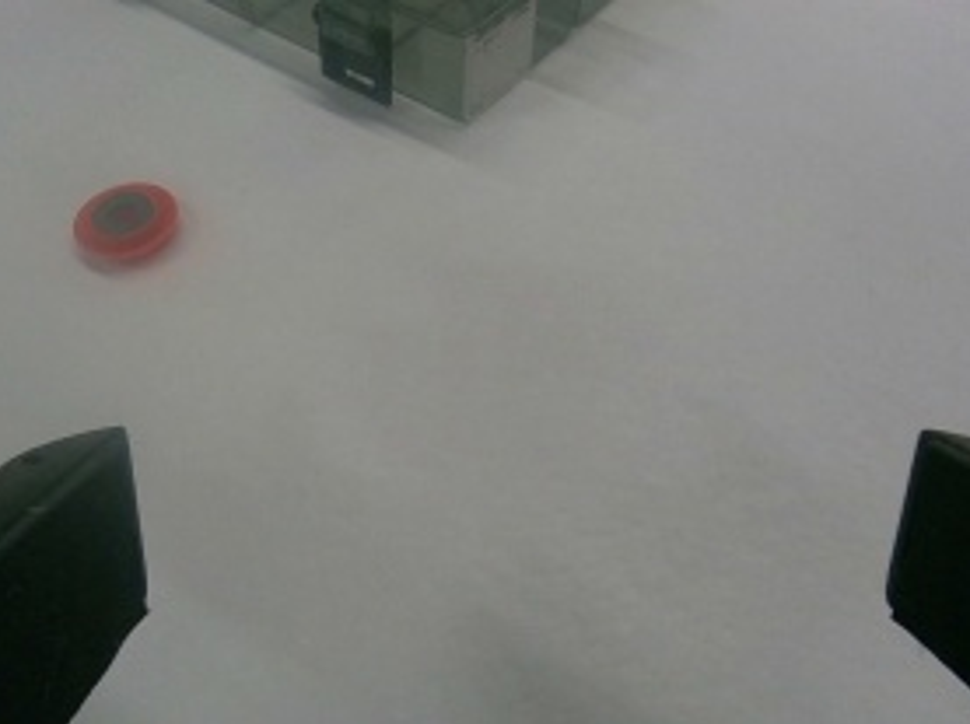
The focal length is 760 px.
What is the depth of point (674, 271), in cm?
20.8
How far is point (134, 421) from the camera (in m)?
0.187
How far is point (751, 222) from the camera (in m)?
0.217
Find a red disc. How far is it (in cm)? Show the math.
Pixel: (127, 218)
Opposite edges: (75, 222), (176, 222)
Apparent size = 176 - 75 = 101 px
Actual size ~ 3.0 cm
Distance from the camera = focal length * actual size / apparent size = 760 * 3.0 / 101 = 22.6 cm
